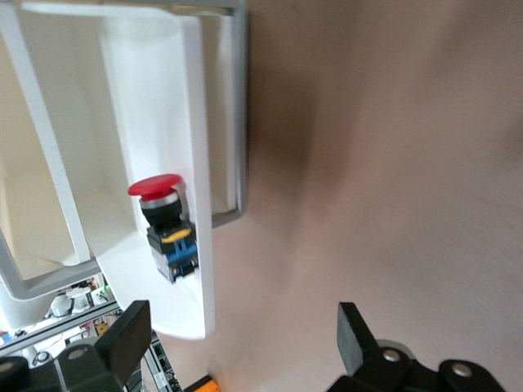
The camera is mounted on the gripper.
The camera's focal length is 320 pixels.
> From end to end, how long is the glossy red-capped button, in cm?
around 4.6 centimetres
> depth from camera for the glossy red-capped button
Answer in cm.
around 28.3 centimetres
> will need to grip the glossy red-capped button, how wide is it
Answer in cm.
around 2.1 centimetres
